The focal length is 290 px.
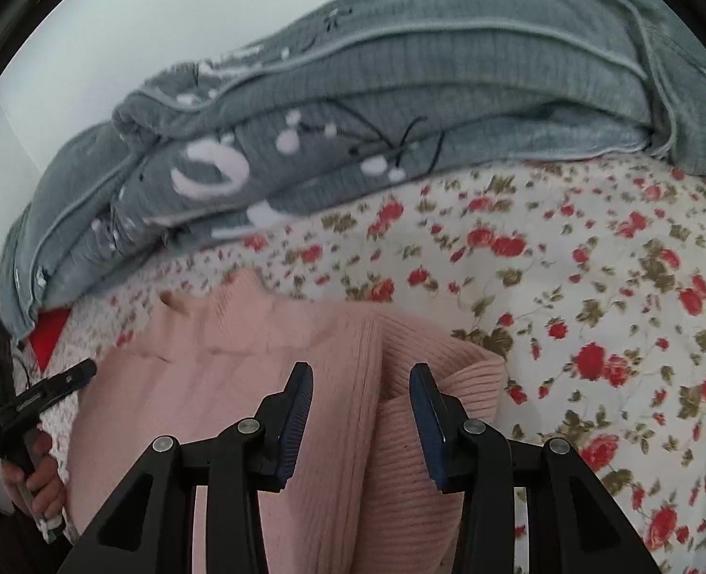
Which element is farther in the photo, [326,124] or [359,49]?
[326,124]

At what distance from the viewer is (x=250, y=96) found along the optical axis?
22.0 centimetres

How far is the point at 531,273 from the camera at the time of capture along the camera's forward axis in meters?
0.150

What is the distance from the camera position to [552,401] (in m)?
0.104

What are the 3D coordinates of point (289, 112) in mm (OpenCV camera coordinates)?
(-56, -152, 220)

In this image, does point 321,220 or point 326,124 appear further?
point 321,220

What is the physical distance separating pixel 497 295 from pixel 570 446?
103 millimetres

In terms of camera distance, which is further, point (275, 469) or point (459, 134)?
point (459, 134)

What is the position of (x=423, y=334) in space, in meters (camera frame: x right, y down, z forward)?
(0.037, 0.024, 0.148)

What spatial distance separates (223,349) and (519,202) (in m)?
0.250

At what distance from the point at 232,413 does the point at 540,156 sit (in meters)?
0.304

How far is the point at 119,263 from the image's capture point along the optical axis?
0.382 m

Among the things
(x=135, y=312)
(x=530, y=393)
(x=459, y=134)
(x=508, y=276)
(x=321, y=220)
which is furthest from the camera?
(x=135, y=312)

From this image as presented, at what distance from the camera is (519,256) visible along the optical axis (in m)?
0.161

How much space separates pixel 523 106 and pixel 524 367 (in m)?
0.210

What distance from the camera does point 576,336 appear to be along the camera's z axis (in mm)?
116

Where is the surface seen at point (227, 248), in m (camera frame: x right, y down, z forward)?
(-0.140, -0.043, 0.303)

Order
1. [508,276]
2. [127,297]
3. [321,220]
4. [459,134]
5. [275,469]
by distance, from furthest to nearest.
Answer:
[127,297] → [321,220] → [459,134] → [508,276] → [275,469]

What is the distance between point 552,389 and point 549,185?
15.9 centimetres

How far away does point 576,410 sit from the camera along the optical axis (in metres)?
0.096

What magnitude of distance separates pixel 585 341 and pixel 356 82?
0.768 ft

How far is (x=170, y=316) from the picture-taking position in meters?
0.246

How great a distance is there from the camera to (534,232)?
0.547 feet
